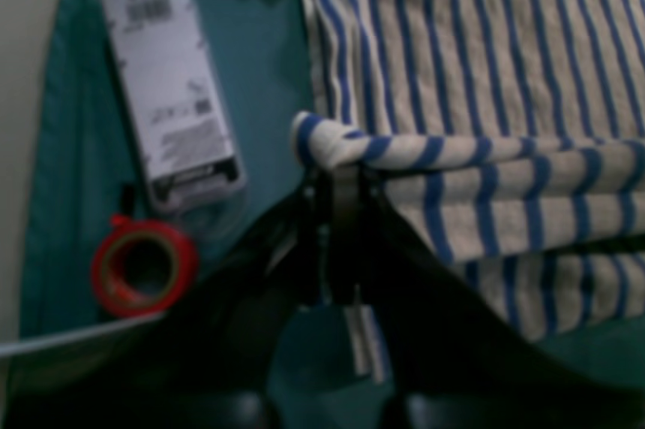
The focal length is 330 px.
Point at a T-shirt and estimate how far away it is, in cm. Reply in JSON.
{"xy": [518, 117], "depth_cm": 20.1}
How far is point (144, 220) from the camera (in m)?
0.181
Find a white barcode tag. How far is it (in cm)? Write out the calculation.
Position in the image: (174, 106)
Opposite edges: (128, 109), (218, 87)
Apparent size = √((218 - 128)² + (109 - 87)²) = 93 px
Actual size ≈ 4.9 cm
Distance from the camera = focal length · actual size / apparent size = 330 · 4.9 / 93 = 17.4 cm
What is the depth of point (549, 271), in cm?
18.0
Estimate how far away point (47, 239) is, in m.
0.180
